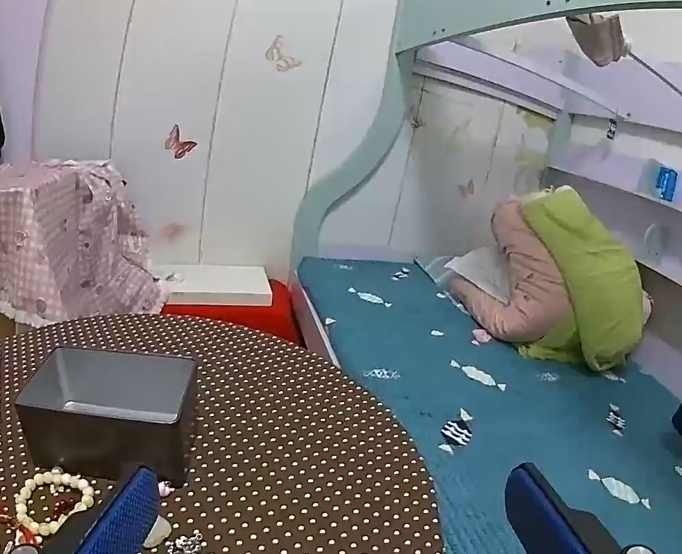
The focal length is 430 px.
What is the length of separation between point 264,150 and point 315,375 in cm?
130.6

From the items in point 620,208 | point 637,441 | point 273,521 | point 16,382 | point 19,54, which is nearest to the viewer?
point 273,521

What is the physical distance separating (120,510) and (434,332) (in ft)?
4.276

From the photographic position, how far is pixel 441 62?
159.8 centimetres

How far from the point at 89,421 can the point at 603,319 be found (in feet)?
4.399

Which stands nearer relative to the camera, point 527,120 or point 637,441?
point 637,441

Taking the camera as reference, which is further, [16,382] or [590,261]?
[590,261]

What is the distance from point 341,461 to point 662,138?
175.0 cm

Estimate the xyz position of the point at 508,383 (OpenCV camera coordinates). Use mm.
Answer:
(464, 280, 1092)

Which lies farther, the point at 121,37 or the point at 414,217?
the point at 414,217

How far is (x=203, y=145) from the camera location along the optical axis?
1539 mm

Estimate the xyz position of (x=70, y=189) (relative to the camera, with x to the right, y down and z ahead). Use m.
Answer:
(-0.767, -0.281, 1.044)

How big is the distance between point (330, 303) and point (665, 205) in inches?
50.98

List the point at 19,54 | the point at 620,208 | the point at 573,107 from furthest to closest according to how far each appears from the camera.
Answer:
the point at 573,107 → the point at 620,208 → the point at 19,54

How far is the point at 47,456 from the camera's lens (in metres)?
0.267

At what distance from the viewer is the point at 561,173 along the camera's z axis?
1820 millimetres

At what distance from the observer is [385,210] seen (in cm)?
181.3

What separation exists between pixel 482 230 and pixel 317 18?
118.7 cm

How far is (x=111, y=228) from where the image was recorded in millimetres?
1248

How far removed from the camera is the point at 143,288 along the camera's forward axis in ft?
4.410

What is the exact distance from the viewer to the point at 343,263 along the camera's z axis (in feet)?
5.891

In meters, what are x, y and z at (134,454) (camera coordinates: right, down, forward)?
(-0.155, 0.128, 0.275)

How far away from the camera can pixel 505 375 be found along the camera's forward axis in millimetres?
1126
